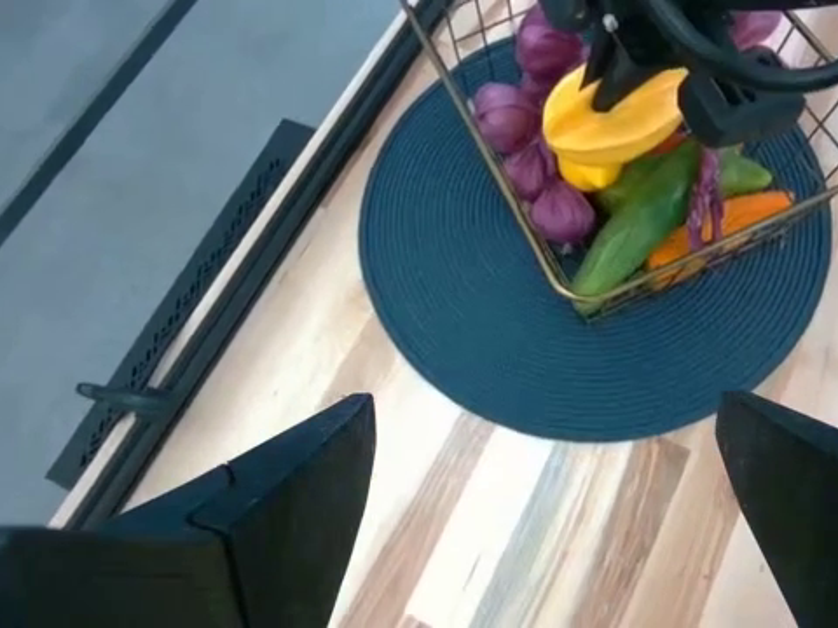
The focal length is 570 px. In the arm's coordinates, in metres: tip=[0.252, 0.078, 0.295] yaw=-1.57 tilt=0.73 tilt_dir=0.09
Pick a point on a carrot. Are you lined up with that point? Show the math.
Carrot: at (762, 203)
Where the gripper would land if lowered straight down: (545, 508)
Offset right in the image ≈ 0.163 m
Offset up in the image ≈ 0.205 m
Image right, in the arm's axes = (cos(yaw), sin(yaw)) = (cos(-1.57), sin(-1.57)) = (0.001, -1.000)
Image up, in the arm's axes = (-sin(yaw), cos(yaw)) = (1.000, 0.001)
Move = offset right · image right + offset up · image up = 0.163 · (0.001, -1.000) + 0.205 · (1.000, 0.001) = (0.205, -0.163) m
Goal = tip + move = (0.252, 0.078) + (0.205, -0.163) = (0.457, -0.085) m
Distance to move = √(0.205² + (-0.163)²) = 0.262 m
Lined up (within 0.02 m)? 0.262 ≥ 0.02, so no
